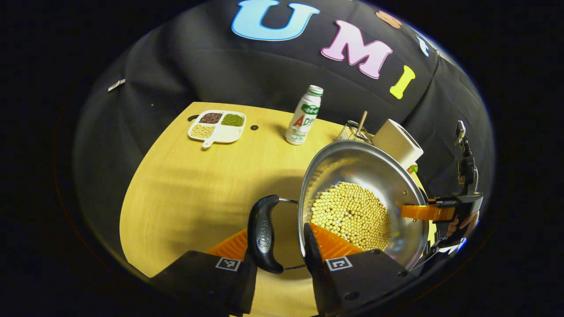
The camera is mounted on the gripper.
(1) Which object lies further away from the lens, the point at [307, 215] or the point at [224, 92]? Tell me briefly.
Solution: Farther: the point at [224, 92]
(2) depth from camera for the steel pot @ [365, 176]
Tell me briefly.
Solution: About 245 mm.
(3) How far does the point at [313, 98] lie from the point of view of this shot? Tell me briefly.
Solution: That's 320 mm.
(4) checking depth order, the point at [263, 79] or the point at [214, 130] nearer the camera? Tell me briefly.
Solution: The point at [214, 130] is nearer.
(5) Estimate the distance from the camera to the point at [195, 183]. Tell me briefly.
Solution: It's roughly 258 mm from the lens.
(6) What is the direct line distance between the point at [307, 215] and the steel pot @ [365, 176]? Tell me briefly.
Solution: I get 155 mm.
